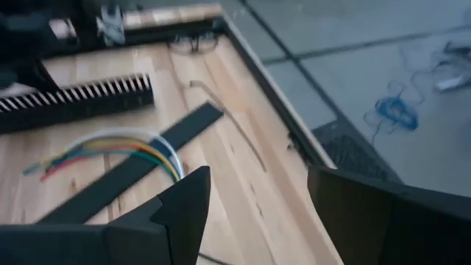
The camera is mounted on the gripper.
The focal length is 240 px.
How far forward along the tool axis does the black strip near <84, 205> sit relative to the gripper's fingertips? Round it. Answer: Close to 0.22 m.
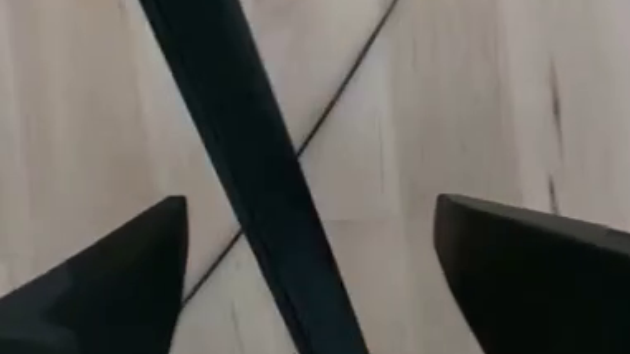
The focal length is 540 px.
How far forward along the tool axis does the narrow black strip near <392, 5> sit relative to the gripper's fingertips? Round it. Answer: Close to 0.10 m.
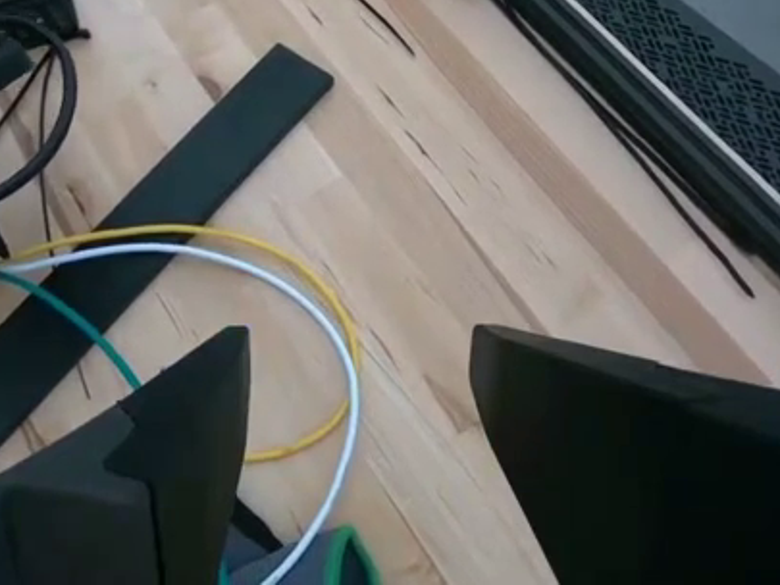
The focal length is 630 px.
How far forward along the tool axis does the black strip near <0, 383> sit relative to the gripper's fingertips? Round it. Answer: Close to 0.22 m.
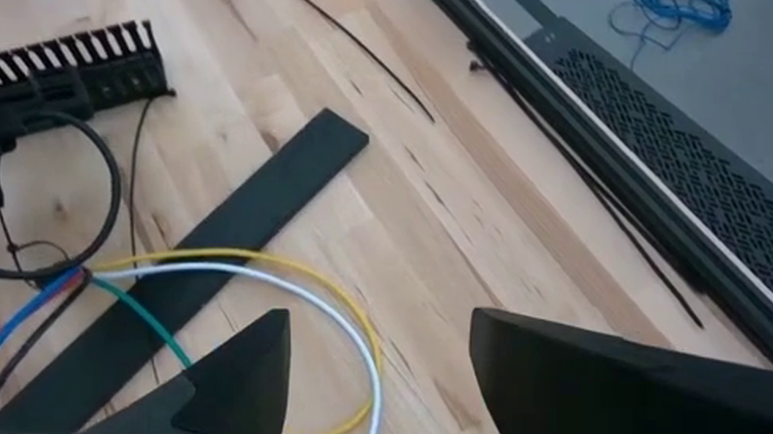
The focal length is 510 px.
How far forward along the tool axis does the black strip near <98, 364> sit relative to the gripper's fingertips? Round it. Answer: Close to 0.22 m.
